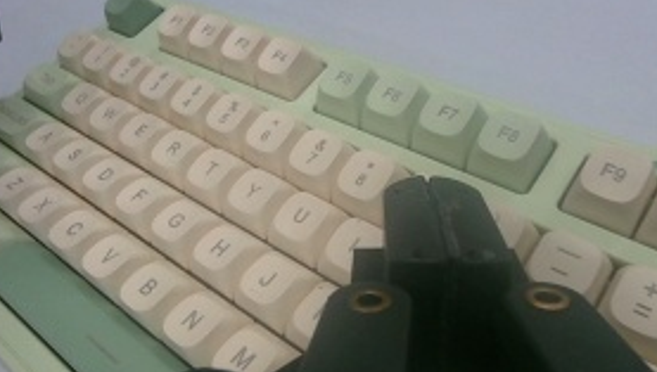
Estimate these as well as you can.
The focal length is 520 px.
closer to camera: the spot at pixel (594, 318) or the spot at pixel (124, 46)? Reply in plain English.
the spot at pixel (594, 318)

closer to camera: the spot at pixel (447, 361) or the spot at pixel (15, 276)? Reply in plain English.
the spot at pixel (447, 361)

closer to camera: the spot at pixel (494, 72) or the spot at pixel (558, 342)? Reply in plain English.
the spot at pixel (558, 342)

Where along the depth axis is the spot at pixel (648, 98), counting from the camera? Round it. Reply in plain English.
Roughly 7 inches.

